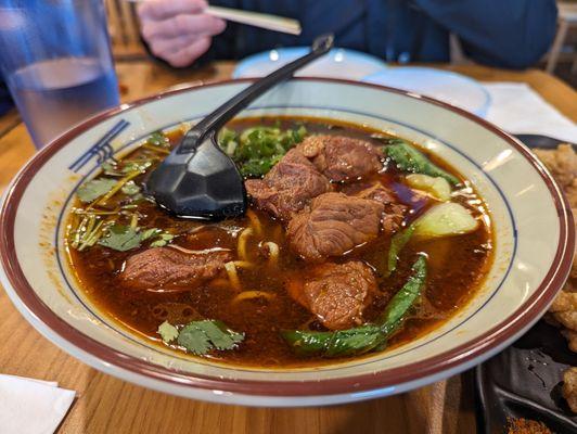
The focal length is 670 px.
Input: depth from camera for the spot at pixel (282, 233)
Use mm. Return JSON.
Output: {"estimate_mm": 367}
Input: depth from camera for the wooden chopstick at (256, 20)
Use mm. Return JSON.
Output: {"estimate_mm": 536}
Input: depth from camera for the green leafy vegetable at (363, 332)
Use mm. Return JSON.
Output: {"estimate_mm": 295}
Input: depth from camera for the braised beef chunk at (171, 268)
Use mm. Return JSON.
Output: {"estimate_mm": 330}
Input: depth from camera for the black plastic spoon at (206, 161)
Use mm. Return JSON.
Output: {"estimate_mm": 377}
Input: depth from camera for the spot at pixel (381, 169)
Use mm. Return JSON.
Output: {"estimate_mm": 417}
